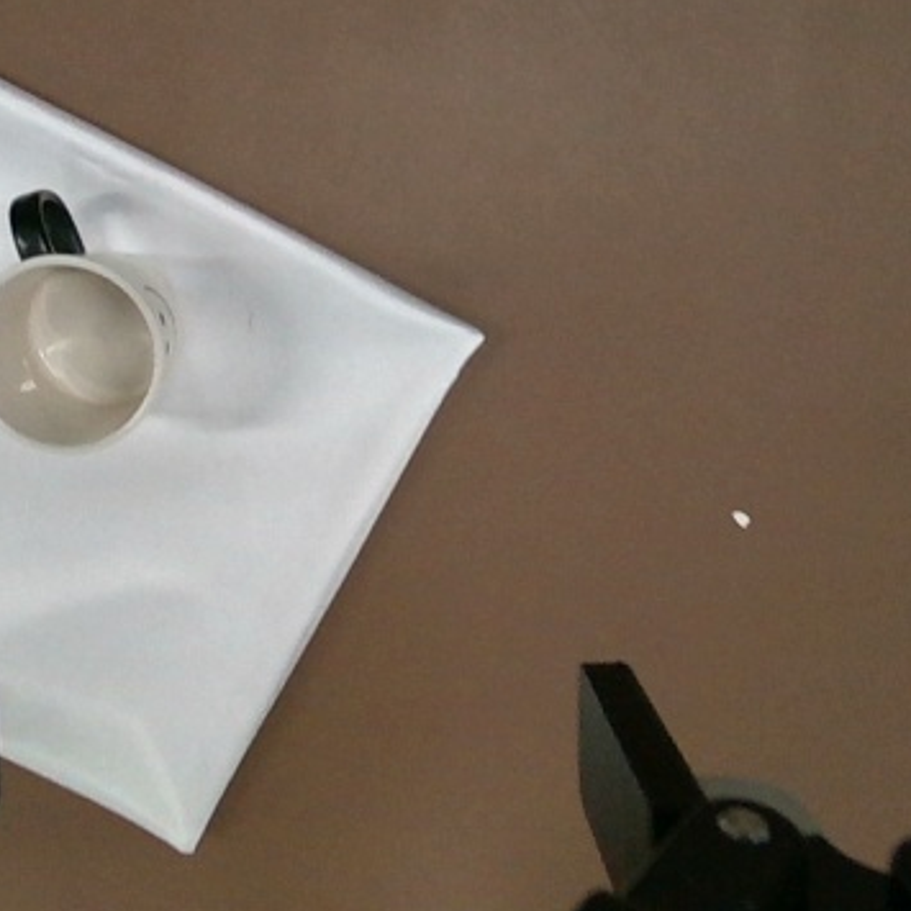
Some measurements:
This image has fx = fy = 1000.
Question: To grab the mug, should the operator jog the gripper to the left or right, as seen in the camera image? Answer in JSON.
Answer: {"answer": "left"}

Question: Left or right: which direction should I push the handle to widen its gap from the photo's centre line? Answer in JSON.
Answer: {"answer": "left"}

